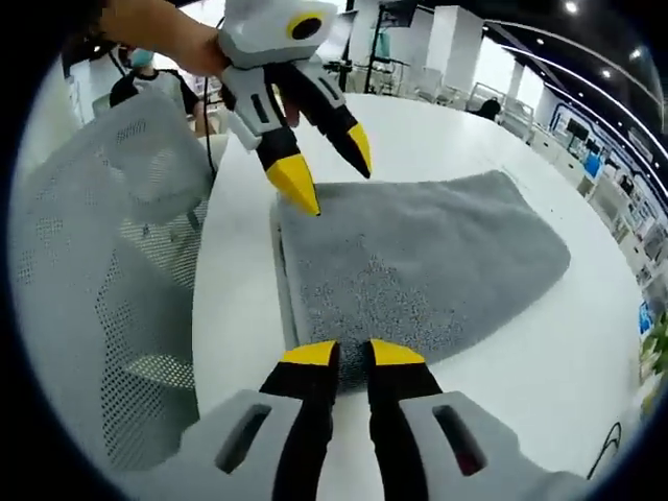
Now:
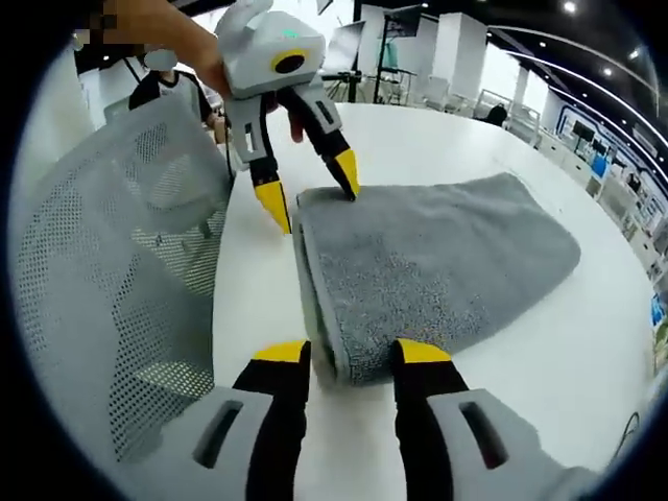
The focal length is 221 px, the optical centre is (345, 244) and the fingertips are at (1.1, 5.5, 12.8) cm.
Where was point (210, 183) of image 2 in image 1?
[193, 176]
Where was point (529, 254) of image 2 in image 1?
[517, 258]
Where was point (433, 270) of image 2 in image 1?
[414, 277]
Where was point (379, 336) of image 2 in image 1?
[354, 347]
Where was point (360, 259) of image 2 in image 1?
[338, 263]
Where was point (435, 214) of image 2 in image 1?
[419, 214]
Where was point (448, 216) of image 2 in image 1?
[432, 217]
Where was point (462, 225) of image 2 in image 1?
[447, 227]
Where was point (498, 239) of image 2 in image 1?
[485, 242]
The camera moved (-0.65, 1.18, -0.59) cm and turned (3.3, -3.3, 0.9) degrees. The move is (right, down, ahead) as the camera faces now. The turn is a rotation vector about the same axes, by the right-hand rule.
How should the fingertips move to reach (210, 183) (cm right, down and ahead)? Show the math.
In image 1: (193, 176)
Lens distortion: too large to triangulate
Depth ≈ 23.6 cm
Right of the camera ≈ -17.2 cm
Down from the camera ≈ -7.8 cm
From the fingertips = (right, down, depth) − fingertips = (-17.2, -7.8, 23.6) − (1.1, 5.5, 12.8) = (-18.3, -13.3, 10.8) cm
Is that point where the fingertips would close? no
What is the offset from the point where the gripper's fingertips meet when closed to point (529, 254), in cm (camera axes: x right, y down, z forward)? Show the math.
In image 1: (517, 258)
Lens distortion: large, but it mostly cancels out here
Corrected for the turn = (517, 258) rotated by (-3.3, 3.3, -0.9) degrees = (540, 269)
Parallax in y = 269 − 254 = 15 px
Pixels from centre = 269 − 244 = 25 px
Depth = (focal length × move down − pixels from centre × move ahead) / parallax = (221 × 1.18 − 25 × (-0.59)) / 15 = (260.78 − (-14.75)) / 15 = 275.53 / 15 = 18.4 cm
Right of the camera ≈ 20.9 cm
Down from the camera ≈ 1.1 cm
From the fingertips = (right, down, depth) − fingertips = (20.9, 1.1, 18.4) − (1.1, 5.5, 12.8) = (19.8, -4.4, 5.6) cm
Is that point where the fingertips would close? no
